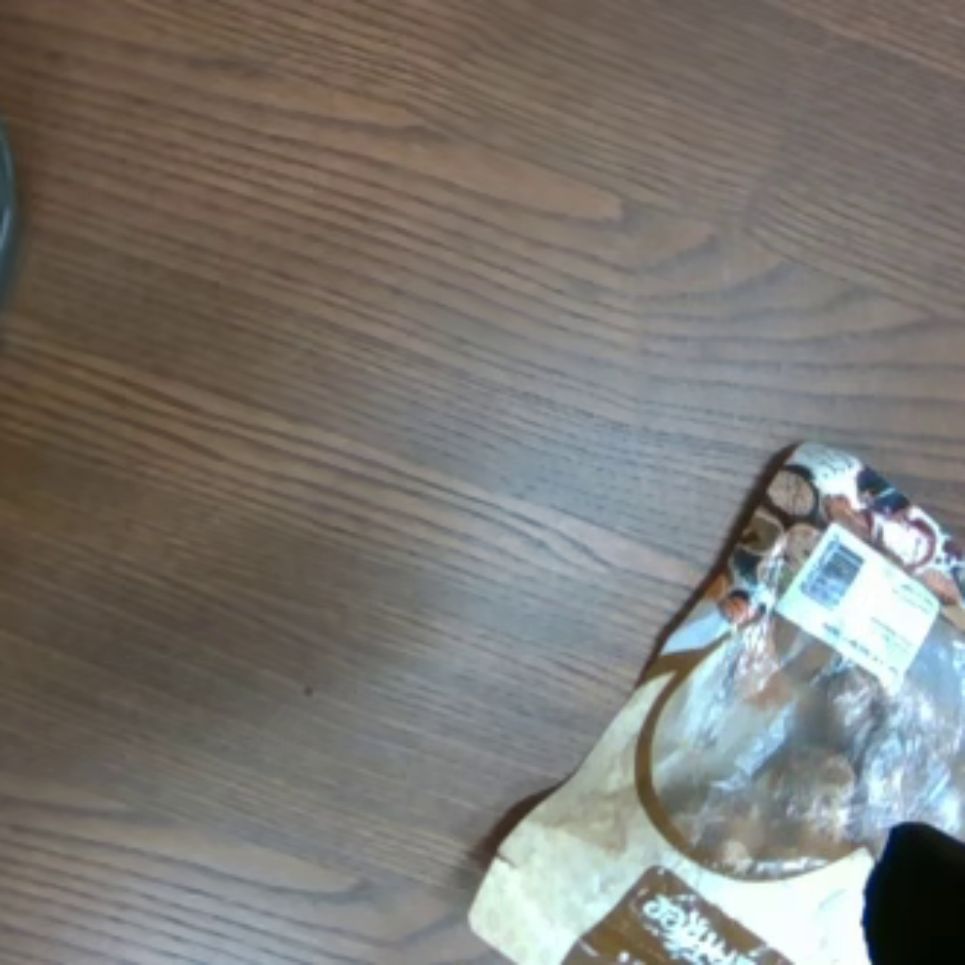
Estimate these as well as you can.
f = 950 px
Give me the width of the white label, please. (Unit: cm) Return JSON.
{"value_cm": 5}

